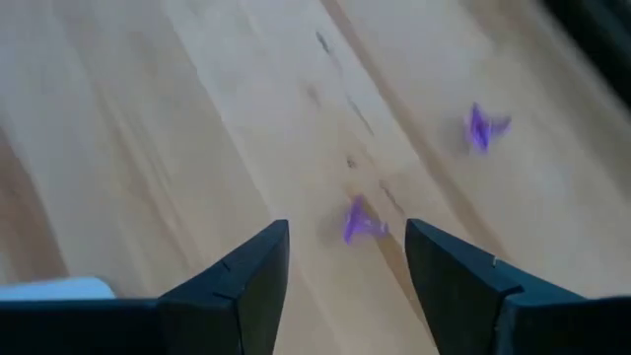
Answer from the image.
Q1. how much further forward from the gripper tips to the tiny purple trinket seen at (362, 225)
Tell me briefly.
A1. Looks like 59 mm.

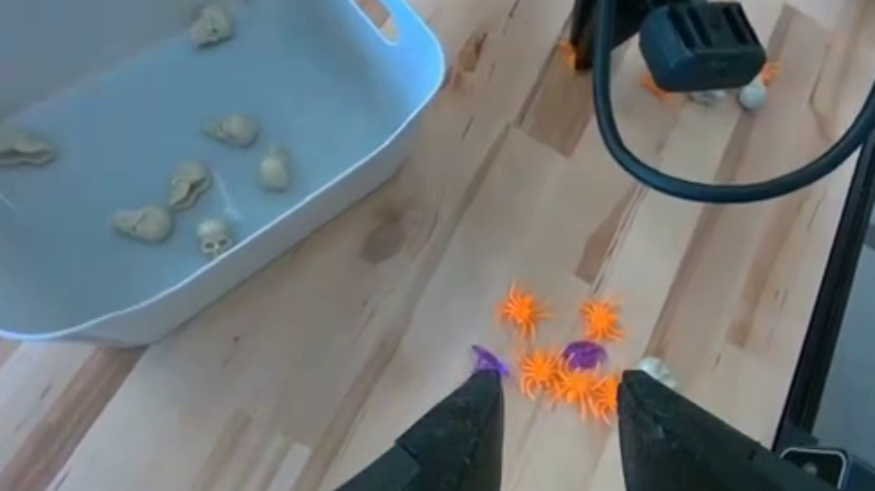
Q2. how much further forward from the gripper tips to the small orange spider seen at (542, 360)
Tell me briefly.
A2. Looks like 187 mm.

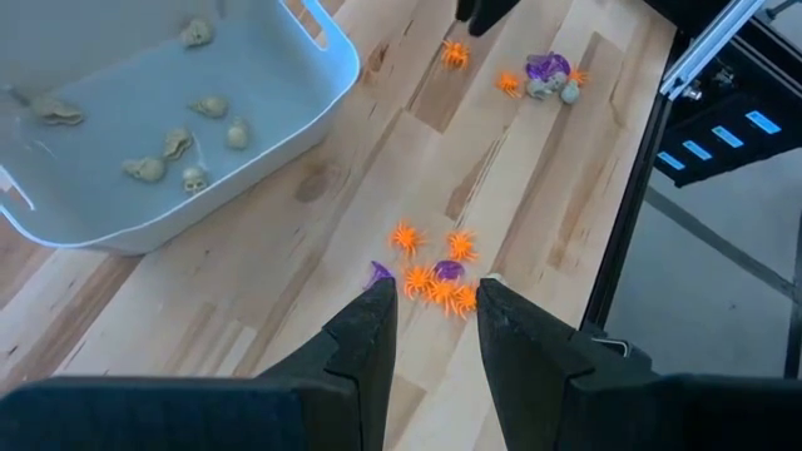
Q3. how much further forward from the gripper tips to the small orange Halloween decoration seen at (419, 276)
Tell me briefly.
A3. Looks like 185 mm.

